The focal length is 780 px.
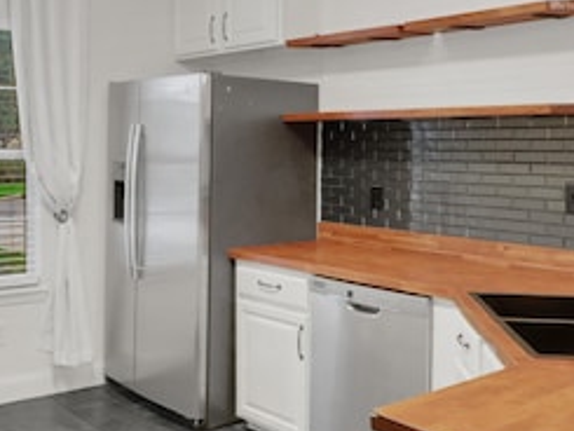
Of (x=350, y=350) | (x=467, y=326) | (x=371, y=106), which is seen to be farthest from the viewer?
(x=371, y=106)

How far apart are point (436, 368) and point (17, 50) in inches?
101

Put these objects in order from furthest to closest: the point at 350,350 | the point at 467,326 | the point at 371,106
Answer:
the point at 371,106 > the point at 350,350 > the point at 467,326

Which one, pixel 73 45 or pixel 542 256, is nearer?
pixel 542 256

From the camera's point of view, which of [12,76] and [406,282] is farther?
[12,76]

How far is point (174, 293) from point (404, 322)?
4.27 feet

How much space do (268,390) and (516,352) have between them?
73.1 inches

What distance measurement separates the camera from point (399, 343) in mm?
3087

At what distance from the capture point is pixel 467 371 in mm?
2704

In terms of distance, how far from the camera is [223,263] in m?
3.81

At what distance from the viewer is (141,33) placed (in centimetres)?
449

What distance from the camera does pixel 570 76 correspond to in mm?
3187

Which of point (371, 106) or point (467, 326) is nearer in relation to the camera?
point (467, 326)

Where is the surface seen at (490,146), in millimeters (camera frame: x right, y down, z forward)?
(867, -313, 3547)

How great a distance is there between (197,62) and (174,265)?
1489 mm

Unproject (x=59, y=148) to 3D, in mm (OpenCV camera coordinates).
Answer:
(-1240, -361, 4079)

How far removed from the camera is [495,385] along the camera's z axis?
1699 mm

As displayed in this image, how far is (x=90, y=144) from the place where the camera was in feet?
14.1

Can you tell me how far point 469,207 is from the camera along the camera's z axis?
3628mm

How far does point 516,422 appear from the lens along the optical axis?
4.87ft

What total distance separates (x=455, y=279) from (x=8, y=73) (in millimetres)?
2517

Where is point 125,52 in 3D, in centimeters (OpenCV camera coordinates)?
(-96, -96, 442)

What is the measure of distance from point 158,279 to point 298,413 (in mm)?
984
